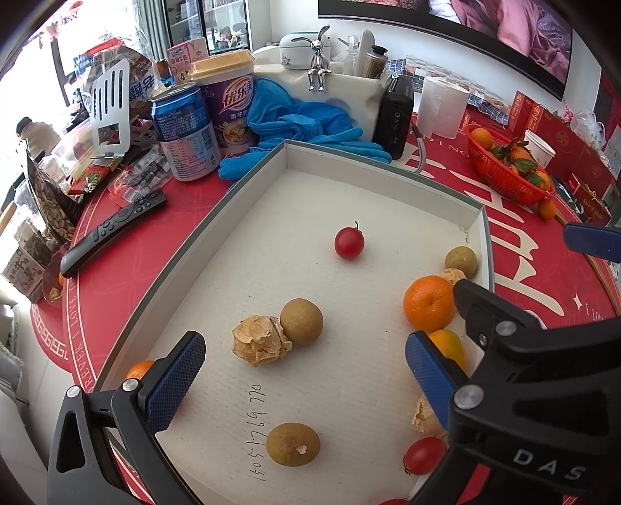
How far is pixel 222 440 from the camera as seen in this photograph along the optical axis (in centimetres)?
10.5

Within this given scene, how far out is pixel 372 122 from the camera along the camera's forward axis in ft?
0.740

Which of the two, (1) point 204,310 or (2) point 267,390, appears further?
(1) point 204,310

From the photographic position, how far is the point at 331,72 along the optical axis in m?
0.193

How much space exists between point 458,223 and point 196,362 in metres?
0.231

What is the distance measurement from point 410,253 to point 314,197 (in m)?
0.097

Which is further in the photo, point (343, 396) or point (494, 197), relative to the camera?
point (494, 197)

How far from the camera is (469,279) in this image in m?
0.156

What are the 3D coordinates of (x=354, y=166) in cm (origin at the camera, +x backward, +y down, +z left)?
(-20.4, -9.1, -4.6)

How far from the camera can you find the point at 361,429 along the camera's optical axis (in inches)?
4.30

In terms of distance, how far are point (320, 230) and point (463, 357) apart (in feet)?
0.452

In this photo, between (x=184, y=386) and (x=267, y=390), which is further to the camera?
(x=267, y=390)

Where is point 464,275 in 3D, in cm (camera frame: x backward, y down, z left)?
(-14.9, 0.7, -12.0)

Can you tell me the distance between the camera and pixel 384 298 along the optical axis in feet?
0.510

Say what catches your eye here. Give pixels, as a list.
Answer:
- window [35,47]

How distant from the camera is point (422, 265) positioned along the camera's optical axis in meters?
0.169

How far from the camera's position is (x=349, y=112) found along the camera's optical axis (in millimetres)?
226

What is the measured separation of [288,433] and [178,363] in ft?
0.198
